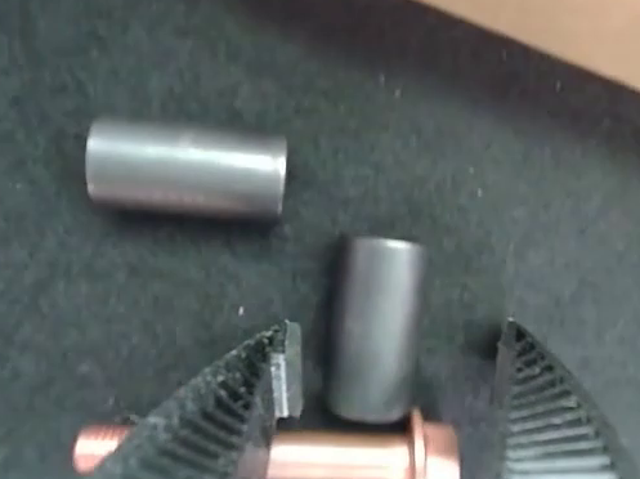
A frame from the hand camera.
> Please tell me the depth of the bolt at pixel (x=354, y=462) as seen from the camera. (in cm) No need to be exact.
About 13 centimeters from the camera.
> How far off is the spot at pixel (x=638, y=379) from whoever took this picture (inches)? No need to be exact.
Estimated at 5 inches.
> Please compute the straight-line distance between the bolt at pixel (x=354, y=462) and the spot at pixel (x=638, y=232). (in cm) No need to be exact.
8 centimeters or so.
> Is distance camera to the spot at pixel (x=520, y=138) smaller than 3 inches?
no
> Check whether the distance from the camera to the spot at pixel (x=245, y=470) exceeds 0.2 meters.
no
